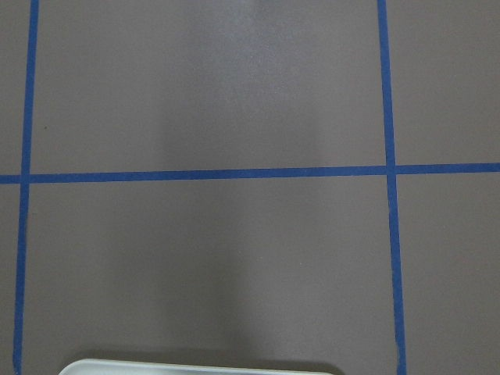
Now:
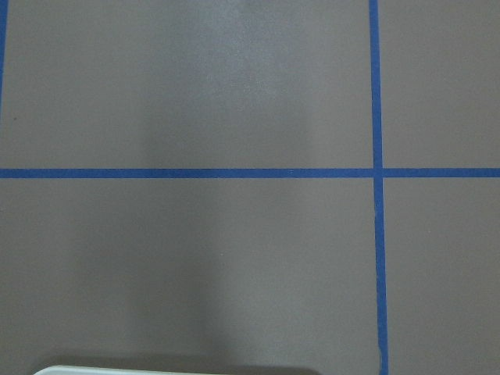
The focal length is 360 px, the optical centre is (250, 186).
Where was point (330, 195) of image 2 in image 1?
[344, 193]
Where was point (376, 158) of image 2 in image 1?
[388, 156]
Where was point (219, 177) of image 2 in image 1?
[236, 178]
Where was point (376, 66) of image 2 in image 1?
[387, 66]
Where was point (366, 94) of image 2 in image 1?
[377, 93]
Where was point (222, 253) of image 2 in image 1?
[240, 251]
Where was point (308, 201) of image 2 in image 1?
[323, 199]
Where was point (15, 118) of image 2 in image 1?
[45, 127]
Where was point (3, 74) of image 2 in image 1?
[33, 87]
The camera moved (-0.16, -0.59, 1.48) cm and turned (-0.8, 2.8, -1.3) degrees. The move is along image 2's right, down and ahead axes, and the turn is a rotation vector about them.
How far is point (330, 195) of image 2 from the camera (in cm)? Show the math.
Same point in image 1: (344, 193)
Lens distortion: small
With the camera's turn undone = (344, 193) rotated by (0.8, -2.8, 1.3) degrees = (325, 190)
Disparity in x = 325 - 330 = -5 px, too small to triangulate
Depth by eye ≈ 38.1 cm
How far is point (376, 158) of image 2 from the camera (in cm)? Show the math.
Same point in image 1: (388, 156)
Lens distortion: small
With the camera's turn undone = (388, 156) rotated by (0.8, -2.8, 1.3) degrees = (369, 154)
Disparity in x = 369 - 376 = -7 px, too small to triangulate
Depth by eye ≈ 38.5 cm
